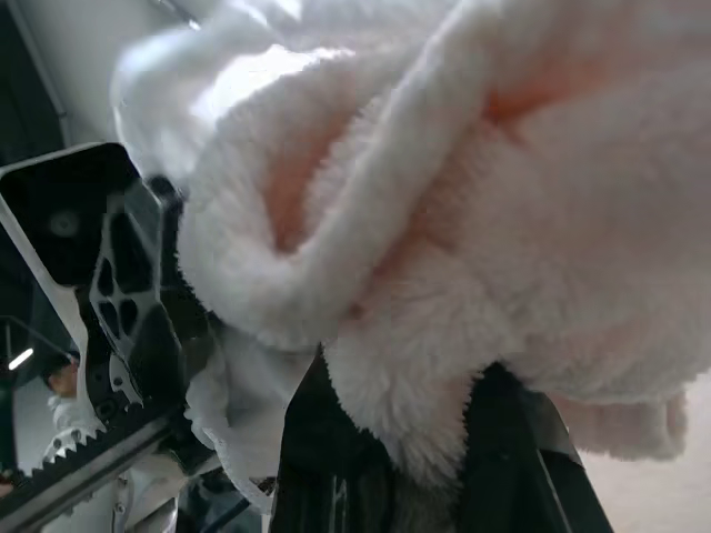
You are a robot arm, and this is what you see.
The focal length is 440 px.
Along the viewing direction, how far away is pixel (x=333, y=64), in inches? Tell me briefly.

Looks like 2.4 inches.

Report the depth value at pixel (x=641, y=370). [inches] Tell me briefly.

2.4 inches.

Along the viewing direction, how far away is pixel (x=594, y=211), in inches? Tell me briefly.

I'd say 2.2 inches.

